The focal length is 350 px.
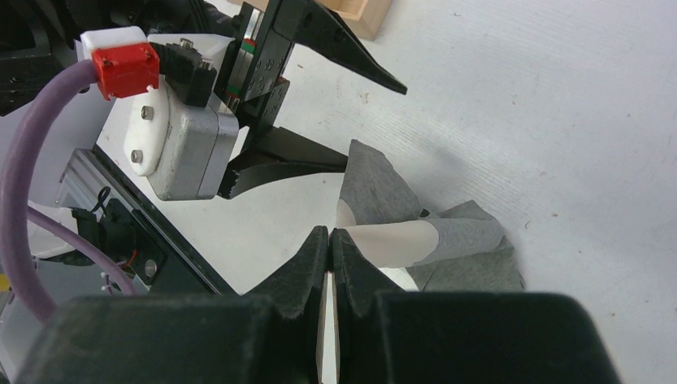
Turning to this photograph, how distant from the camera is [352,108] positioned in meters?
0.492

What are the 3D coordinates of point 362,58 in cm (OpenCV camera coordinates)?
(1.5, -8.2, 21.7)

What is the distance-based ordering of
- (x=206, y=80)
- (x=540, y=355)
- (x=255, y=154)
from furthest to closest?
(x=255, y=154) → (x=206, y=80) → (x=540, y=355)

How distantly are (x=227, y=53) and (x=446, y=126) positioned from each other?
1.047 ft

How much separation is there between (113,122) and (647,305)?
90.6cm

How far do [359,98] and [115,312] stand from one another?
48.0 centimetres

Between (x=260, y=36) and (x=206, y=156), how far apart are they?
72 millimetres

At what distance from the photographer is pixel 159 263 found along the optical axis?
61.5 cm

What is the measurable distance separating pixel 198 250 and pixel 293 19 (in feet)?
1.650

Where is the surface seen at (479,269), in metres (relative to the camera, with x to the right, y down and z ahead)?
(0.157, 0.087, 0.395)

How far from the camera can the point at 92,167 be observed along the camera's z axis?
2.453 feet

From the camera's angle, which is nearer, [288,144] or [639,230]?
[288,144]

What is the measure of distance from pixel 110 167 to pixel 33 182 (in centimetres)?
19.3

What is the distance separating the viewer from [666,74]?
34.5 cm

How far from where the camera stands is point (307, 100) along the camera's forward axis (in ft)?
1.725

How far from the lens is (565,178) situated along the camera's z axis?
0.372 m

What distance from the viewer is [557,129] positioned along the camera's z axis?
1.250ft

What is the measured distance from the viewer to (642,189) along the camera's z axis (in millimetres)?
343

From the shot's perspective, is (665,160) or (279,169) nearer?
(279,169)

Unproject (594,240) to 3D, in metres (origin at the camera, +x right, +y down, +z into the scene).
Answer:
(0.260, 0.049, 0.355)

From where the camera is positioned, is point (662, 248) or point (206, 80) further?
point (662, 248)

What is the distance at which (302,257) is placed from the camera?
0.106 m

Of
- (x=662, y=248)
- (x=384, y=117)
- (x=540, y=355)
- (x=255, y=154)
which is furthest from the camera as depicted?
(x=384, y=117)
